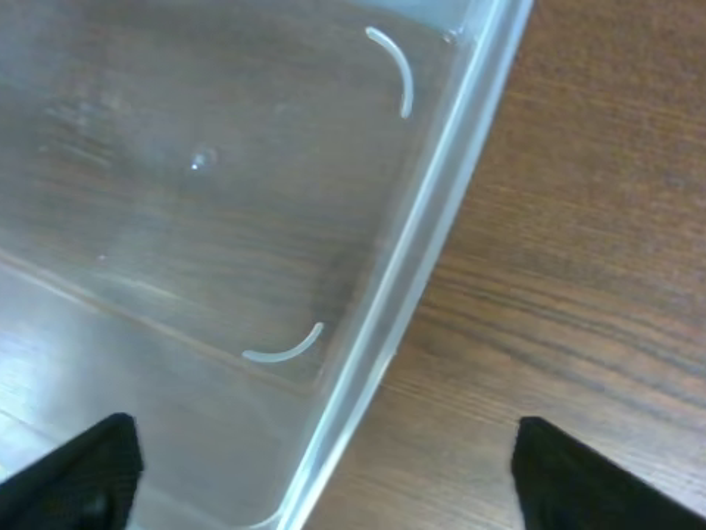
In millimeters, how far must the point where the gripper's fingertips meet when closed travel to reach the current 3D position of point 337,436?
122

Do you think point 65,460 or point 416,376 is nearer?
point 65,460

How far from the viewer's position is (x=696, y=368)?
0.625ft

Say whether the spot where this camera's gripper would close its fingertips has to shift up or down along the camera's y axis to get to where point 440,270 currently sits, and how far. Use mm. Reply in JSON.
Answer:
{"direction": "up", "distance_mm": 32}

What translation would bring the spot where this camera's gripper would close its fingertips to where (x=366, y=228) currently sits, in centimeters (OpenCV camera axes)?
(1.2, -5.0, 10.5)

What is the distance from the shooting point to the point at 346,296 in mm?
203

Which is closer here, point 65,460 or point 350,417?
point 65,460

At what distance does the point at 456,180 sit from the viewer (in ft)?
0.638

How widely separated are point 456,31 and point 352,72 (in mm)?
43

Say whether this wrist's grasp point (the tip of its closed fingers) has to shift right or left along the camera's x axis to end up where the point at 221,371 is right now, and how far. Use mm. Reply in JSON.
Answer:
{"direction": "left", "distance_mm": 53}

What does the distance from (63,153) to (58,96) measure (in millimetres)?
26

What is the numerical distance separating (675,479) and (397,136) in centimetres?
17.4

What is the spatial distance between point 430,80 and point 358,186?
0.050m

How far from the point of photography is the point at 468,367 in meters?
0.200

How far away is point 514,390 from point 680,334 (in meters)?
0.065

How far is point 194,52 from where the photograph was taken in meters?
0.202

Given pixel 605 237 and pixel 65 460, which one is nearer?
pixel 65 460

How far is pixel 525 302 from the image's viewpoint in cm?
19.6

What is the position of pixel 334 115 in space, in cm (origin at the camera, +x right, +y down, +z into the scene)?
(-0.8, -6.2, 19.7)

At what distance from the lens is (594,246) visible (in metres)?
0.191

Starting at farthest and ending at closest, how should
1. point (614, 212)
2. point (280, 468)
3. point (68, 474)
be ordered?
point (280, 468)
point (614, 212)
point (68, 474)

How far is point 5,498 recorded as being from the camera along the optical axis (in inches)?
2.29

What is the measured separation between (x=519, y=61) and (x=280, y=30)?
0.097 meters

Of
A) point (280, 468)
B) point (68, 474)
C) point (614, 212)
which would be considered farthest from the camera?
point (280, 468)

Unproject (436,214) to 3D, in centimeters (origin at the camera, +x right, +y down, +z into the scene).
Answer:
(3.3, -2.1, 19.6)

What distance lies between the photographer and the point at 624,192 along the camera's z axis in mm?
188

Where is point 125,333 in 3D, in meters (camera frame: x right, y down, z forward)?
(-0.107, 0.032, 0.217)
